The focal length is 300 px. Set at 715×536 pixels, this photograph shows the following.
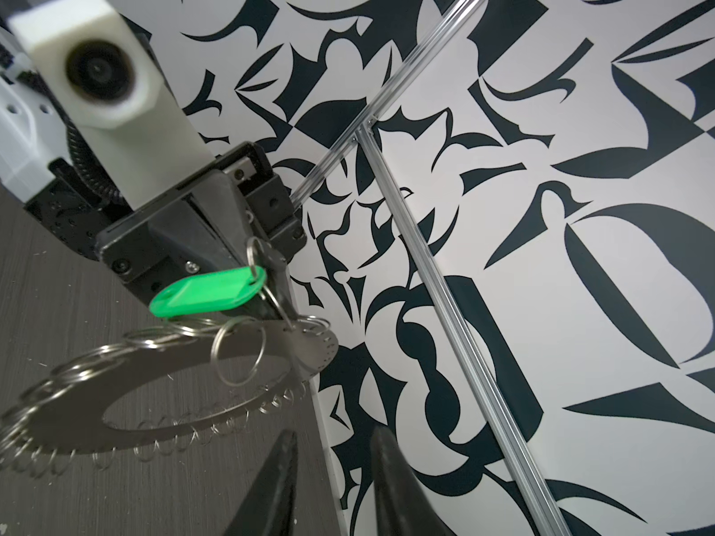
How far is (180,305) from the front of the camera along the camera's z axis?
0.324 ft

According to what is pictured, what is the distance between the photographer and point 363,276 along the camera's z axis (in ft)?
2.479

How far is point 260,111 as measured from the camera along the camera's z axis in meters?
0.718

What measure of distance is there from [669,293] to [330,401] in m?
0.644

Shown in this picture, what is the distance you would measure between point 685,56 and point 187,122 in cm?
62.9

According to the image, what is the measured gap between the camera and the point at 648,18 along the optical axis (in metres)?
0.470

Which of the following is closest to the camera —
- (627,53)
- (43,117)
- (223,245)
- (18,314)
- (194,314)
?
(194,314)

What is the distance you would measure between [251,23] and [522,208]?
1.980 feet

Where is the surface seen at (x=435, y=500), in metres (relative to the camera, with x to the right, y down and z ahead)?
(0.141, 0.401, 0.559)

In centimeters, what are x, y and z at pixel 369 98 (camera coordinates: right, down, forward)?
(2.8, -41.0, 78.6)

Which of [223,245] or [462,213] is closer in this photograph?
[223,245]

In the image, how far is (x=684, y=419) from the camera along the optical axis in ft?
1.270

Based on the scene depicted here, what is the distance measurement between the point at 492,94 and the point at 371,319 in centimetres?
50.4

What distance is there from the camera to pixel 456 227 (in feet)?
2.021

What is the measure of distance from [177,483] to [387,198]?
64.6cm

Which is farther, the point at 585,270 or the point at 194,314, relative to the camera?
the point at 585,270

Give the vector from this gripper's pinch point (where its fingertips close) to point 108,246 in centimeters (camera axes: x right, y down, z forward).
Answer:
(-11.0, -6.1, 4.1)

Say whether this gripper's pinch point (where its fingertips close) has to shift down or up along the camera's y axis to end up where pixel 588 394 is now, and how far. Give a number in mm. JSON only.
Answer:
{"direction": "down", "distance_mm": 116}

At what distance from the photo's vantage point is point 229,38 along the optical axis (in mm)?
584

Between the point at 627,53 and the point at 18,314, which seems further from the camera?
the point at 627,53

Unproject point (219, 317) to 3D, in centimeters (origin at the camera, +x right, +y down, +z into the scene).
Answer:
(-4.9, 1.6, 10.2)

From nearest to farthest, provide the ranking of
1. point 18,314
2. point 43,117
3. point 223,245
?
point 223,245
point 43,117
point 18,314

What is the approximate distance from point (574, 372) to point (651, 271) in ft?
0.526

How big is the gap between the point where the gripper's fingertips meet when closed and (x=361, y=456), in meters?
0.670

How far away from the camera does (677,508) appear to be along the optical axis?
0.379 m

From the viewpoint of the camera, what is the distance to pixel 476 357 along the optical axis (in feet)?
1.707

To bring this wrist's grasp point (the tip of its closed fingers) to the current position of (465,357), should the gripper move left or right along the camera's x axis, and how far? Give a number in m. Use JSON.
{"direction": "right", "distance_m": 0.192}
